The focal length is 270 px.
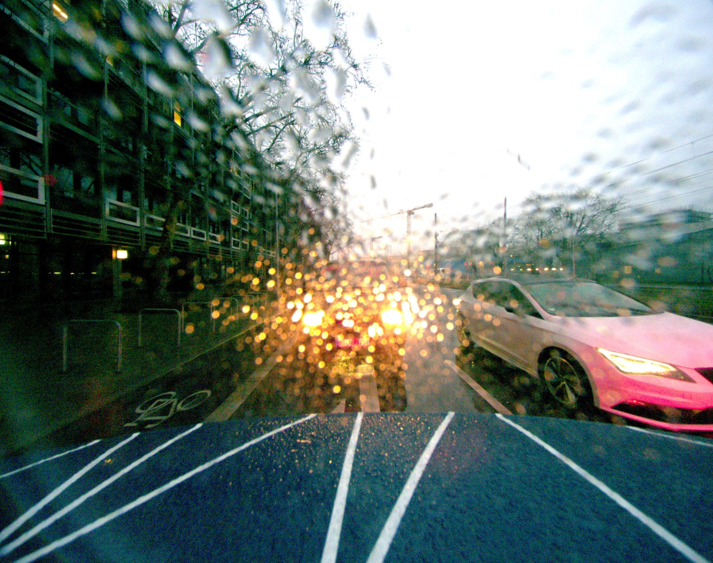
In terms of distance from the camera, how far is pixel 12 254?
15.0 meters

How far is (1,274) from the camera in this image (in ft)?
49.1

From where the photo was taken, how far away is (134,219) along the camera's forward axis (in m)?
17.1

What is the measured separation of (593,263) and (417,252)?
32882 millimetres

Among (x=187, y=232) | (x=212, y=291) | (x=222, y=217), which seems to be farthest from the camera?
(x=222, y=217)

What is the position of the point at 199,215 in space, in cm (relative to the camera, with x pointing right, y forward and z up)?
(-1436, 2494, 607)

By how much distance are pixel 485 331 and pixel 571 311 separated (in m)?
1.44

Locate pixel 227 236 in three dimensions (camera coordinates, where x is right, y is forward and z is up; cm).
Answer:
(-1463, 3093, 517)

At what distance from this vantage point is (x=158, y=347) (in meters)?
6.56

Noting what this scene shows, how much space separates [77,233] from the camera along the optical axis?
13.6 meters

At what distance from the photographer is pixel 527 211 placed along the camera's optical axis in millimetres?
55849

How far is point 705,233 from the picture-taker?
31.0 m

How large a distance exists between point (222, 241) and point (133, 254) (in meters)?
8.71

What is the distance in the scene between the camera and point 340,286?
238 inches

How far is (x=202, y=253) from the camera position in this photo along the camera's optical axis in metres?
25.0

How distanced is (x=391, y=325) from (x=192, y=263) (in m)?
24.3

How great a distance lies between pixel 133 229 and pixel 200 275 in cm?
970

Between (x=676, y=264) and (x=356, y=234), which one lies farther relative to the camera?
(x=356, y=234)

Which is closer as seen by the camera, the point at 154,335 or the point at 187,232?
the point at 154,335

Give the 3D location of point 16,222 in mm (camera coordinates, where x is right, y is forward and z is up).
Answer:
(-12791, 10369, 2211)

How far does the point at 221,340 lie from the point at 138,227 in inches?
534

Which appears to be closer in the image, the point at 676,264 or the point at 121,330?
the point at 121,330

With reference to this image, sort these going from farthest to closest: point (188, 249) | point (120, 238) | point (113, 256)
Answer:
point (188, 249) > point (113, 256) > point (120, 238)
